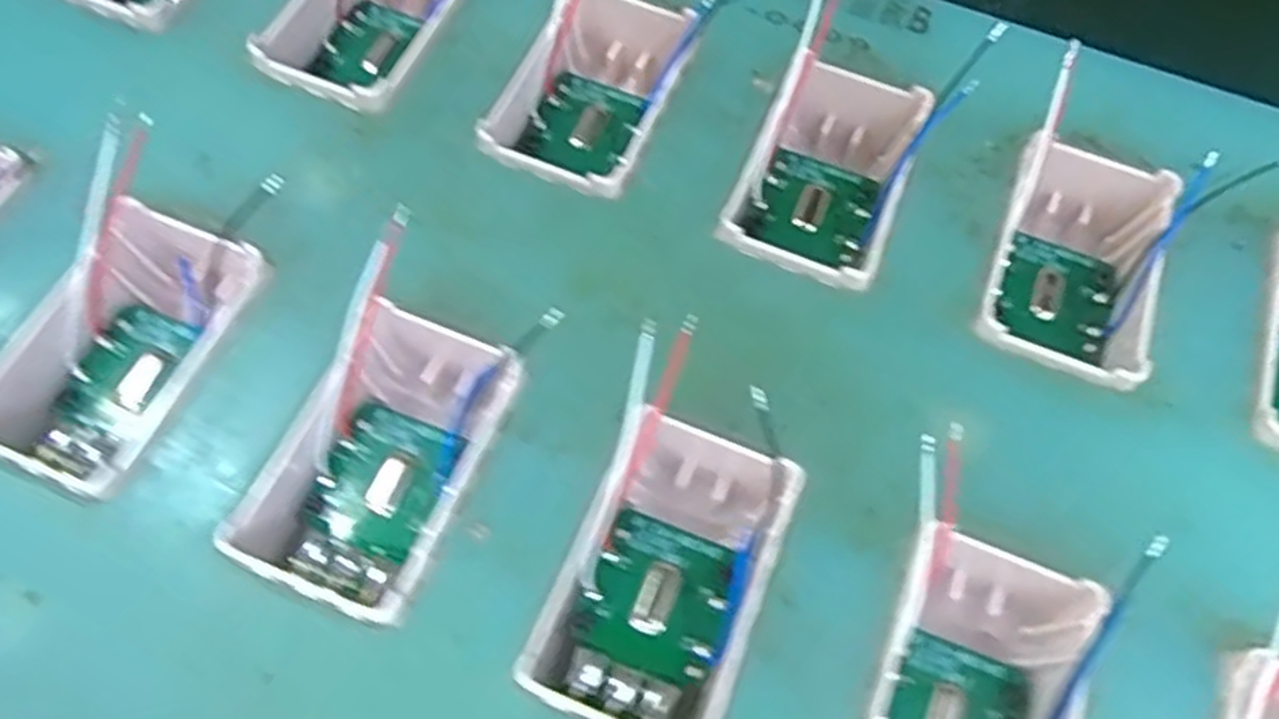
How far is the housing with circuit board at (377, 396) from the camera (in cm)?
9.7
